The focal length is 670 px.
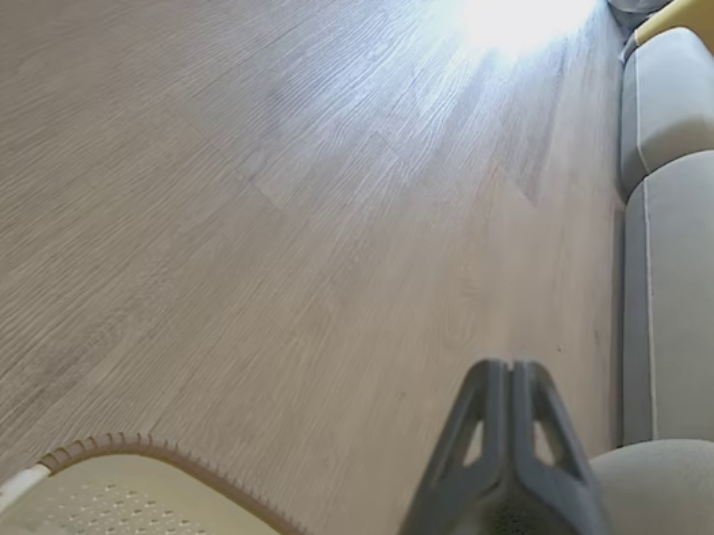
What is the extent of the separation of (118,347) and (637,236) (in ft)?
4.08

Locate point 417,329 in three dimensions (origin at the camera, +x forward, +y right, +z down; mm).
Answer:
(893, 79, 83)

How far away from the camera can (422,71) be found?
128.5 centimetres

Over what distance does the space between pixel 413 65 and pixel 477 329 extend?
55.2 cm

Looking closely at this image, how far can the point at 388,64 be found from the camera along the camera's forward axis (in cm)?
119.9

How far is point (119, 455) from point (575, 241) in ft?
3.89

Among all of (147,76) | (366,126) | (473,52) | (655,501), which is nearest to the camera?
(655,501)

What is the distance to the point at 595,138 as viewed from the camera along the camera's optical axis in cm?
191.1

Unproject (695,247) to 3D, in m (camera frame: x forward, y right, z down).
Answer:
(1.276, 0.693, -0.046)

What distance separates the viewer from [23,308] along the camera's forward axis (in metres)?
0.58

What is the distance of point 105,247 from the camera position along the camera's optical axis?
25.65 inches

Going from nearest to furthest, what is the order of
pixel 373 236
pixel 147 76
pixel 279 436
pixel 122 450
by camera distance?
pixel 122 450, pixel 279 436, pixel 147 76, pixel 373 236

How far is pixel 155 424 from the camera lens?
59.1 cm

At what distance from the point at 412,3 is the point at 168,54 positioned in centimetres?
73.2

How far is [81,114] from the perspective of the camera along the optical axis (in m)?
0.71

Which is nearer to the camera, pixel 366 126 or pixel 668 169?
pixel 366 126

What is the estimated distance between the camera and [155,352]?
63.0cm

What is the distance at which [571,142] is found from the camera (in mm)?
1733

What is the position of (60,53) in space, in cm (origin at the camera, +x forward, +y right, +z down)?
(72.9, -27.8, -20.5)

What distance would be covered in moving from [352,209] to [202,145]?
213 mm

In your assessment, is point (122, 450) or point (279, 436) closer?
point (122, 450)

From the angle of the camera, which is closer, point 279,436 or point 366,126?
point 279,436

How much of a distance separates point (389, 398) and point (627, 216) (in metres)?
1.09
